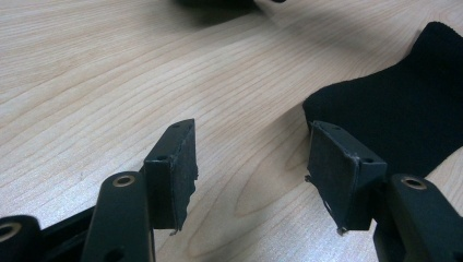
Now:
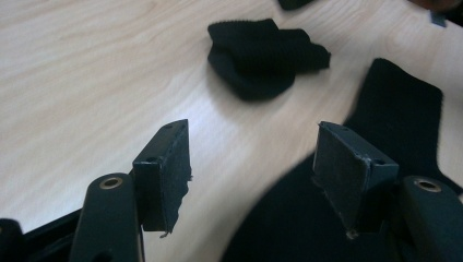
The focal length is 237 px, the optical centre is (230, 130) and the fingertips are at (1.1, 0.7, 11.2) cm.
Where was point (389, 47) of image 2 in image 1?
[443, 20]
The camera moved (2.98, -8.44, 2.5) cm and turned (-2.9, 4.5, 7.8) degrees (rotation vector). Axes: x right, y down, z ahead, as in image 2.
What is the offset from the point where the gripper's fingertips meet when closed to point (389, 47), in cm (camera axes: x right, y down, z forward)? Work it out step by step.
Match in image 1: (443, 20)
Lens distortion: small
Corrected for the turn = (443, 20) rotated by (2.9, -4.5, -7.8) degrees = (400, -14)
Disparity in y = -14 - 47 = -61 px
Pixels from centre = -14 - 130 = -144 px
Depth = (focal length * move down - pixels from centre * move ahead) / disparity = (237 * (-8.44) - (-144) * 2.5) / (-61) = (-2000.28 - (-360)) / (-61) = -1640.28 / (-61) = 26.9 cm
Right of the camera ≈ 18.2 cm
Down from the camera ≈ -9.6 cm
Offset = (right, down, depth) - fingertips = (18.2, -9.6, 26.9) - (1.1, 0.7, 11.2) = (17.1, -10.3, 15.7) cm
Is that point where the fingertips would close? no
